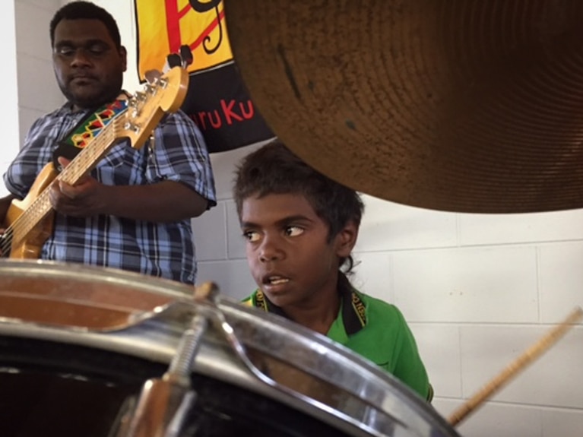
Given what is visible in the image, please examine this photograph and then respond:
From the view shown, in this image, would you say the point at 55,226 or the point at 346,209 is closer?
the point at 346,209

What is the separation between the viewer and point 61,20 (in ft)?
4.74

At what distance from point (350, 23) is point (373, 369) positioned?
0.87 feet

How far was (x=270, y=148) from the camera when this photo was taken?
110 cm

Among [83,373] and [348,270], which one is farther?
[348,270]

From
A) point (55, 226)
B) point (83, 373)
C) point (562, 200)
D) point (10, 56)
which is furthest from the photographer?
point (10, 56)

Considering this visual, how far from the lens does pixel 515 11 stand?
513 millimetres

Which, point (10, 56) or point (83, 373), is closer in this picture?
point (83, 373)

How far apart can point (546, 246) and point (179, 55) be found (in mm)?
857

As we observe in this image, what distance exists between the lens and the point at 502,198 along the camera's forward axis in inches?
25.1

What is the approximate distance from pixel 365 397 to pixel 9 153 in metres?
1.60

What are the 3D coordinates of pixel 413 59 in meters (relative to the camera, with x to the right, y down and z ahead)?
(0.09, -0.12, 0.51)

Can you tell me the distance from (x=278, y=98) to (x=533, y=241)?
0.75 metres

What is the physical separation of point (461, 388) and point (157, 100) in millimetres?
717

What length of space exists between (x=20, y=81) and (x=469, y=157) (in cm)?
139

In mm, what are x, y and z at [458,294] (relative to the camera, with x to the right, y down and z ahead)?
(293, 133, 1175)

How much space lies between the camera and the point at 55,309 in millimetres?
297

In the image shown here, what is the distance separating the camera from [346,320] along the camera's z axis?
3.25 feet

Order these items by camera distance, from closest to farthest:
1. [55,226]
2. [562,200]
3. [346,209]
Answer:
[562,200] < [346,209] < [55,226]

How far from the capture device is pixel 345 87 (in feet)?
1.69

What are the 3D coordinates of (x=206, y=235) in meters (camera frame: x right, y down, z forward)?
(-0.19, 0.04, 1.52)

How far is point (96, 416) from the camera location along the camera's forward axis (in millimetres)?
325

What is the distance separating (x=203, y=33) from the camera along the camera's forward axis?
142cm
